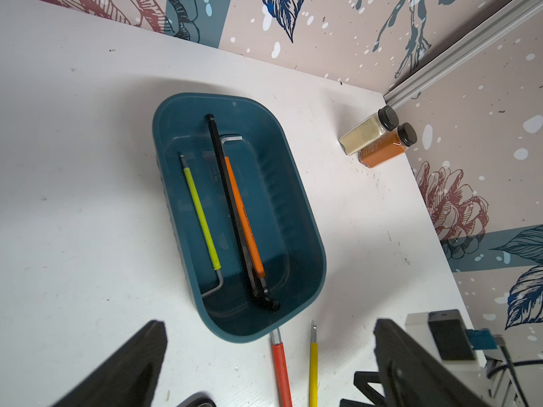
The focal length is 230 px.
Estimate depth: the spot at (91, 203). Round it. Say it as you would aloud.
Twenty-three centimetres
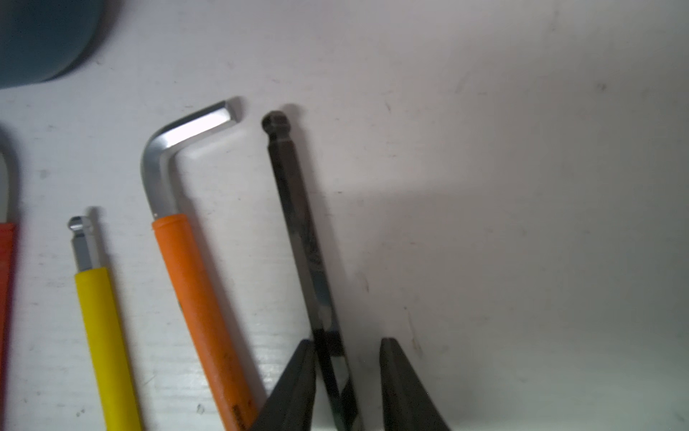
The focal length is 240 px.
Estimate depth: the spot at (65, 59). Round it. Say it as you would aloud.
Nine centimetres
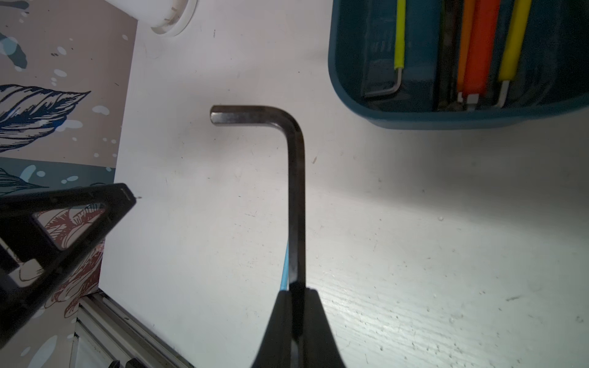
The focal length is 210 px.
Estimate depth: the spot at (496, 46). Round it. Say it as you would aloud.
Sixteen centimetres
